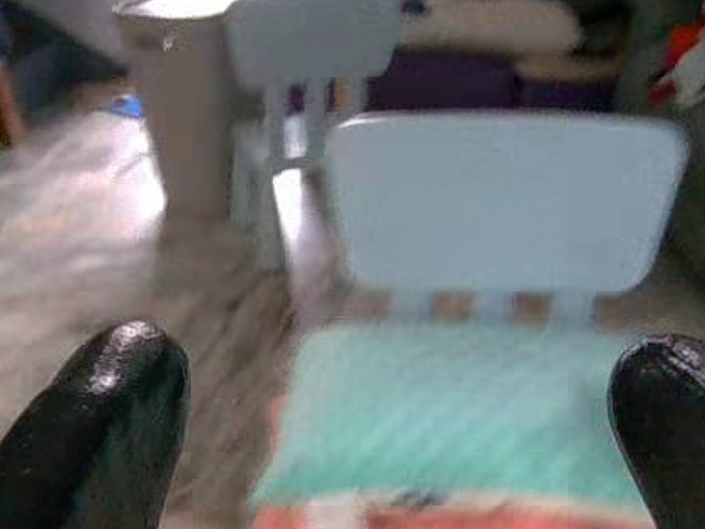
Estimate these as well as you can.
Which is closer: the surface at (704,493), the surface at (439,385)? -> Closer: the surface at (704,493)
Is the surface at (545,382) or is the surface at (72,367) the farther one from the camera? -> It would be the surface at (545,382).
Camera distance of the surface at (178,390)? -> The camera is 0.10 m from the surface at (178,390).
